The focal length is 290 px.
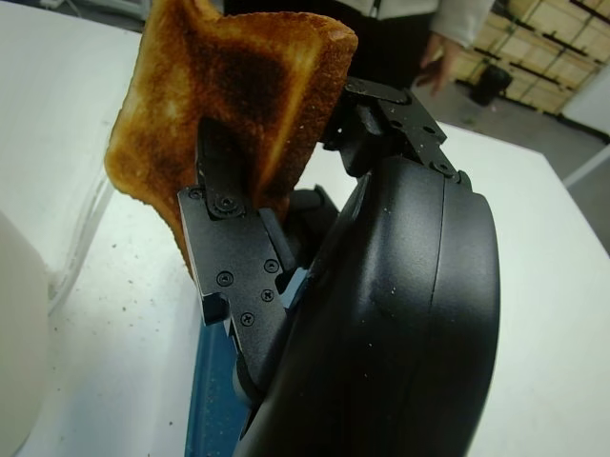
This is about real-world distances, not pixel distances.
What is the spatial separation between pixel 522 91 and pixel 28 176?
311.7 cm

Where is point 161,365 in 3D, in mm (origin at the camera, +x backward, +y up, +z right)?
(-170, -85, -79)

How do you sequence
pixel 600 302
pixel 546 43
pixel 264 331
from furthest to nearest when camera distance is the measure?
1. pixel 546 43
2. pixel 600 302
3. pixel 264 331

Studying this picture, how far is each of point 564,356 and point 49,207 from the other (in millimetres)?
474

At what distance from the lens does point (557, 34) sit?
1.959 metres

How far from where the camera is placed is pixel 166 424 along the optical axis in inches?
6.11

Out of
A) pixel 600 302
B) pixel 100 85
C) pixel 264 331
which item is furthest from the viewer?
pixel 600 302

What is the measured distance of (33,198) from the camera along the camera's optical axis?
206 mm

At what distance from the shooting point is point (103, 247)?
20.2 cm

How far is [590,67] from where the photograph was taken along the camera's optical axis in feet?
6.887

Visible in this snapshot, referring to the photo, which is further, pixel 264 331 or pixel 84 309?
pixel 84 309

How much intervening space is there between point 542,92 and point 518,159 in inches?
103.54

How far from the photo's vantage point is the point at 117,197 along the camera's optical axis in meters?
0.228

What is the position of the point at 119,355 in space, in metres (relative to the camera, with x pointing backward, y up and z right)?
(-0.167, -0.078, -0.103)

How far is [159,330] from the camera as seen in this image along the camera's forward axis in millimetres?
181

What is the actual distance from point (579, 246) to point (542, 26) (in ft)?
8.119

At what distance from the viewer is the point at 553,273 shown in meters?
0.343

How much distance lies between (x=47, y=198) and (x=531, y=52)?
295.3cm

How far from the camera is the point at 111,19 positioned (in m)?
1.614

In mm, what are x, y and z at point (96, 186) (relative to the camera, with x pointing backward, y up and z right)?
(-228, 30, -158)

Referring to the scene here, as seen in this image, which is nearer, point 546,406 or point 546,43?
point 546,406

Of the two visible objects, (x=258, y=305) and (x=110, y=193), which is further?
(x=110, y=193)

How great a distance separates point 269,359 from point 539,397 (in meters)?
0.309
